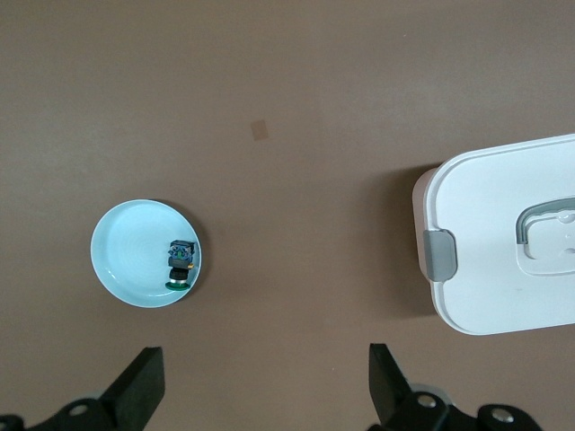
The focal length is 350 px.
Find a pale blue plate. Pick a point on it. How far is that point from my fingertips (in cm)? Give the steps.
Where the fingertips would meet: pixel (268, 350), depth ≈ 16.4 cm
Pale blue plate: pixel (132, 237), depth ≈ 58.5 cm
Forward = object depth - fingertip depth = 58.5 - 16.4 = 42.1 cm
Right of the fingertips ≈ -25.6 cm
Down from the fingertips ≈ -3.2 cm
Distance = √(forward² + right² + down²) = √(42.1² + (-25.6)² + (-3.2)²) = 49.4 cm
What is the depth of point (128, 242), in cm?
58.6
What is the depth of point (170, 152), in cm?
56.2
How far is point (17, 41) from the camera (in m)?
0.538
